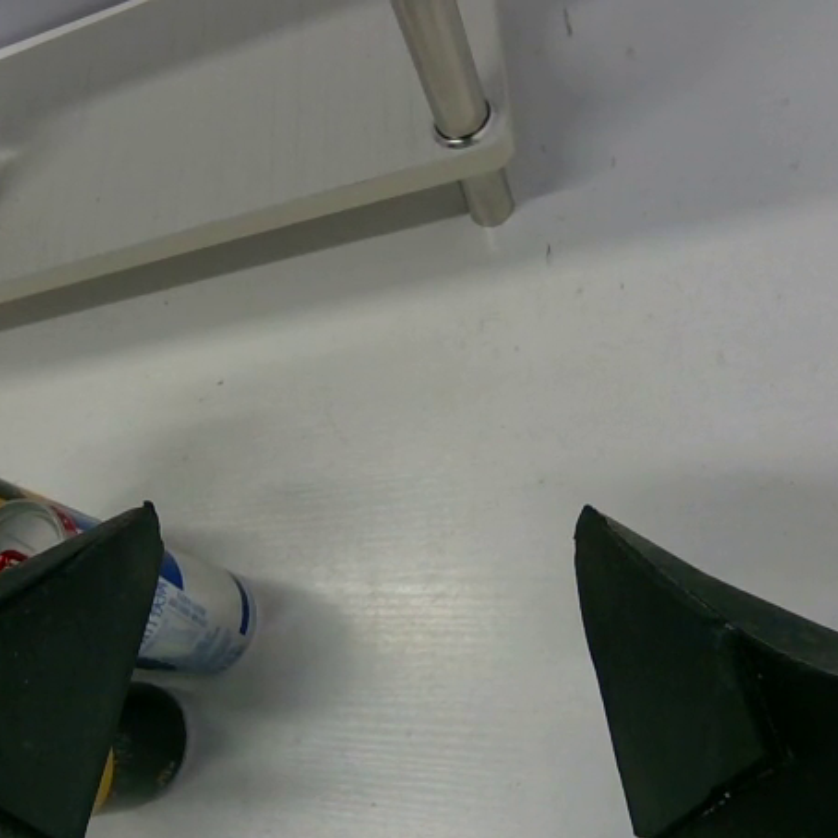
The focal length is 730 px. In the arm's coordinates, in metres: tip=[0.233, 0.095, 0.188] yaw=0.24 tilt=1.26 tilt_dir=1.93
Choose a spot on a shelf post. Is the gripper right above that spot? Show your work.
Shelf post: pixel (458, 100)
Going straight down, the gripper lands at: (532, 628)
Gap right in the image ~ -0.002 m
Gap up in the image ~ 0.216 m
Image right, in the arm's axes = (cos(yaw), sin(yaw)) = (cos(0.24), sin(0.24)) = (0.971, 0.238)
Image up, in the arm's axes = (-sin(yaw), cos(yaw)) = (-0.238, 0.971)
Move = gap right * image right + gap up * image up = -0.002 * (0.971, 0.238) + 0.216 * (-0.238, 0.971) = (-0.053, 0.209) m
Goal = tip + move = (0.233, 0.095) + (-0.053, 0.209) = (0.180, 0.304) m
Length of the move = sqrt((-0.053)**2 + 0.209**2) = 0.216 m
Lined up (within 0.02 m)? 0.216 >= 0.02, so no
